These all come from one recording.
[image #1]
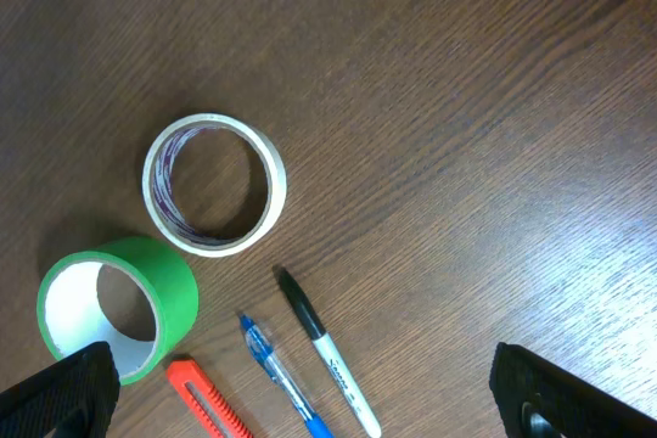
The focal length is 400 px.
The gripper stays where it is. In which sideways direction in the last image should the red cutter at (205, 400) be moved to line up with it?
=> right
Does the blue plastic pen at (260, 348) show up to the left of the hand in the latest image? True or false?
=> true
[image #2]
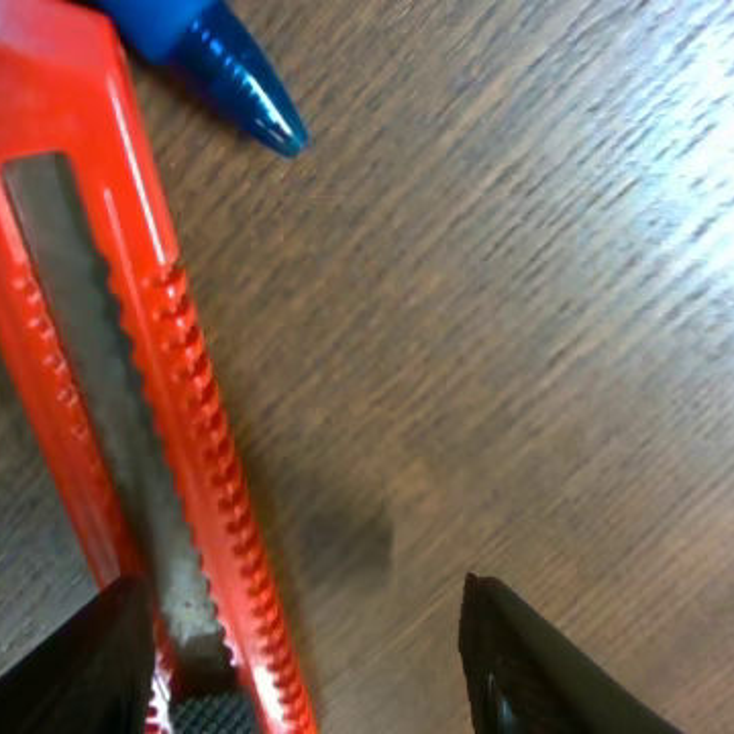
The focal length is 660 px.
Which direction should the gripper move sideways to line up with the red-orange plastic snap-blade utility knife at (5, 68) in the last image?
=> left
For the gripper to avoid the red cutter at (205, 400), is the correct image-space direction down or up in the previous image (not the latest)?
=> up
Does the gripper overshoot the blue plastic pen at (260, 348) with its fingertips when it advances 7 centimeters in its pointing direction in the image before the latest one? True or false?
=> false
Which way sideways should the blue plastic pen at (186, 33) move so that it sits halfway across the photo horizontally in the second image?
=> right
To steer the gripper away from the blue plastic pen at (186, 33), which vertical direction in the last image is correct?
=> down
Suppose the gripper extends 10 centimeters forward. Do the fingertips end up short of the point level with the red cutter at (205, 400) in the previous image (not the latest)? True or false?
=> true
